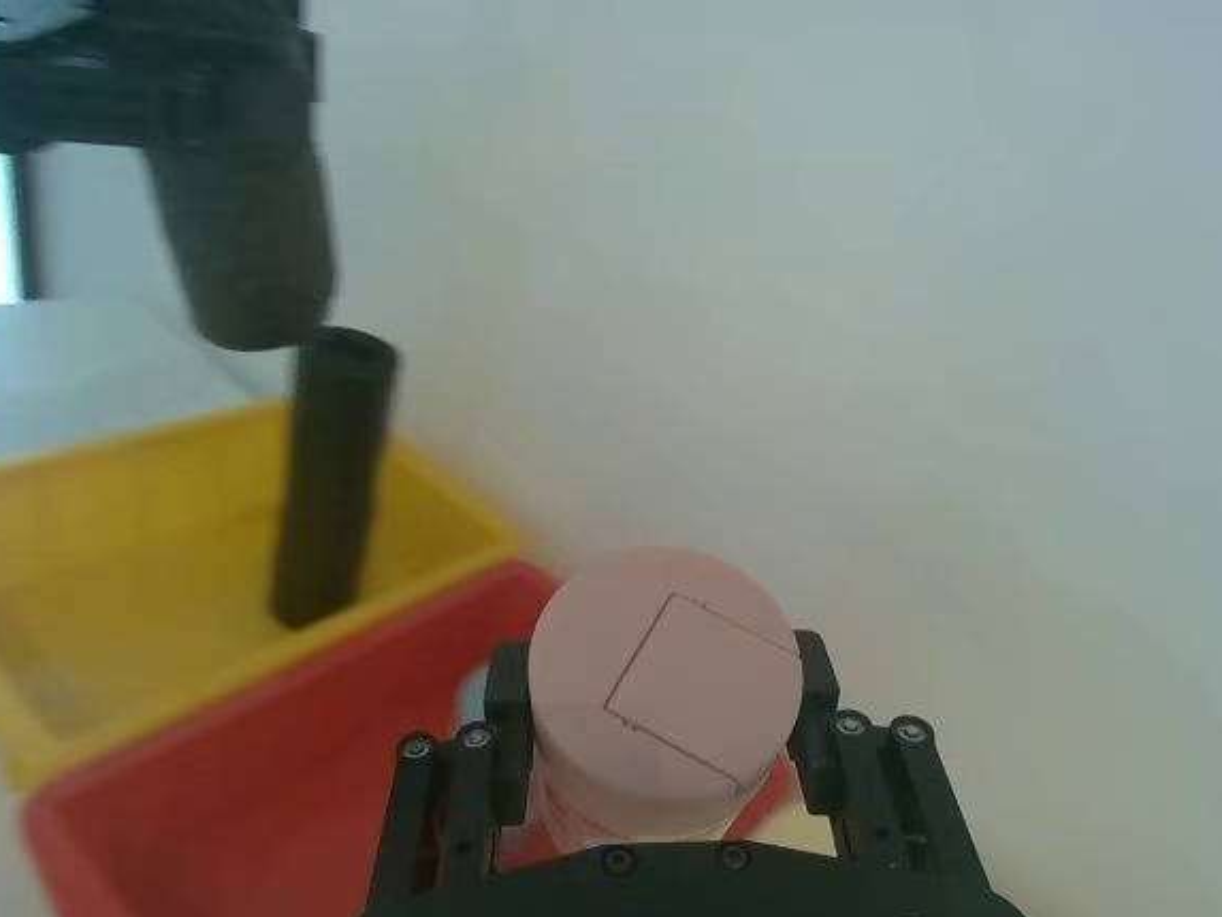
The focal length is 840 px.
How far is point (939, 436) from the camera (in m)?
0.328
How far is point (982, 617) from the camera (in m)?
0.336
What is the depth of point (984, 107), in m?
0.291
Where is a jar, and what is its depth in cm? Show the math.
Pixel: (660, 694)
Endpoints: (531, 694), (795, 710)
Size in pixels = sqrt((795 - 531)^2 + (710 - 694)^2) = 264 px
Real size ≈ 4.8 cm
Distance = focal length * real size / size in pixels = 840 * 4.8 / 264 = 15.3 cm
